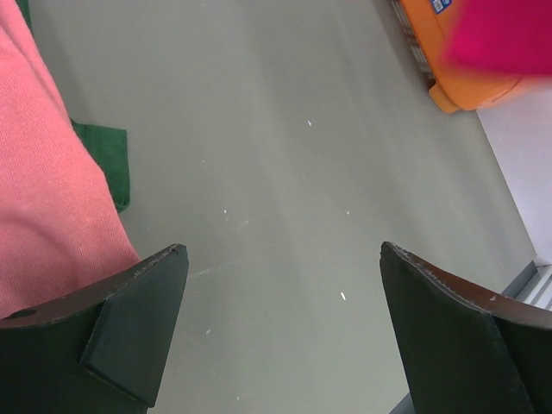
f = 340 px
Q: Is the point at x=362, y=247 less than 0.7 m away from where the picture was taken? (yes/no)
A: Yes
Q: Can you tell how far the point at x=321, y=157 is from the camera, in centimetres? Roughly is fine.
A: Approximately 37 cm
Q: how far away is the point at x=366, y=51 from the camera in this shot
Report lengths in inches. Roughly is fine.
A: Approximately 20 in
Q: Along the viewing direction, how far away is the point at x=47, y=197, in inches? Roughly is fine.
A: Approximately 5 in
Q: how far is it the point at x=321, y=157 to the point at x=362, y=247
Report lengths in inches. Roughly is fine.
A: Approximately 4 in
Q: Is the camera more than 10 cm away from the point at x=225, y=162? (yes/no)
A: Yes
